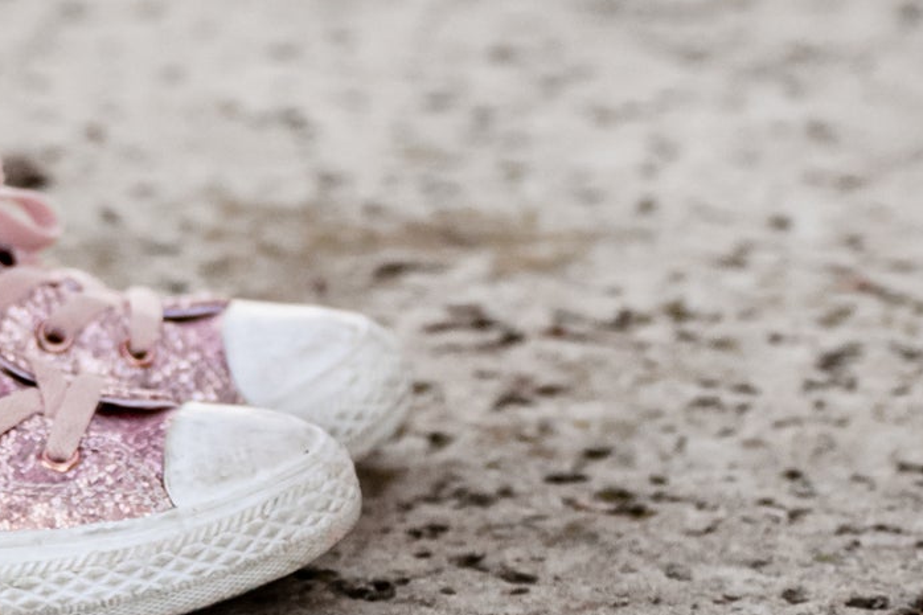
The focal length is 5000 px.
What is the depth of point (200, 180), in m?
1.379
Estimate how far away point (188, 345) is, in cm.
119.3
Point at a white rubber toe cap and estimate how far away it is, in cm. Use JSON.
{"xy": [254, 462], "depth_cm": 114.4}
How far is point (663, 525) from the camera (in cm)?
119.0
